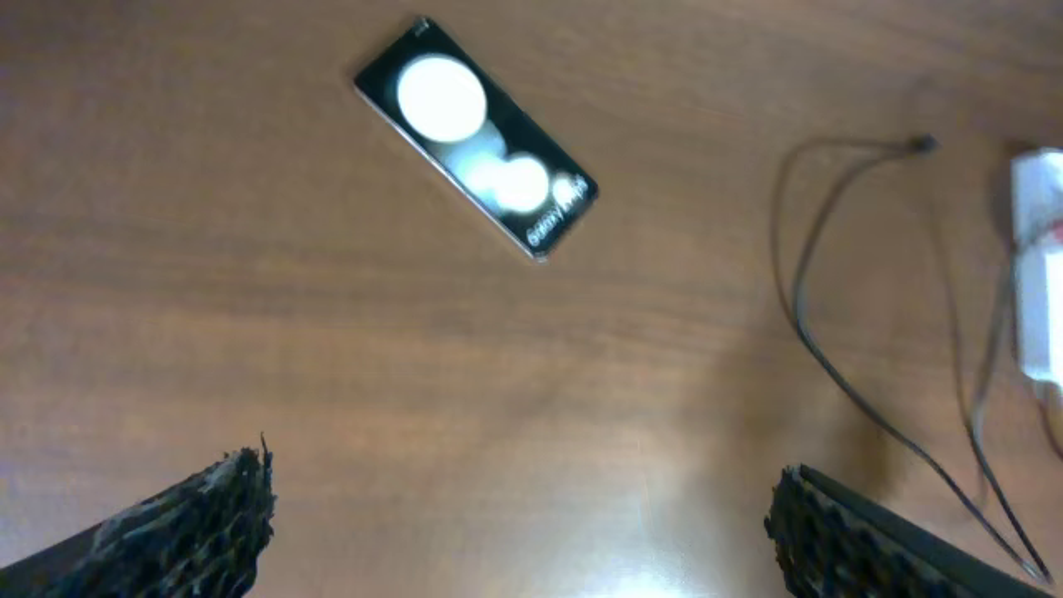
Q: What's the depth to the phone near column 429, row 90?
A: 35.0 centimetres
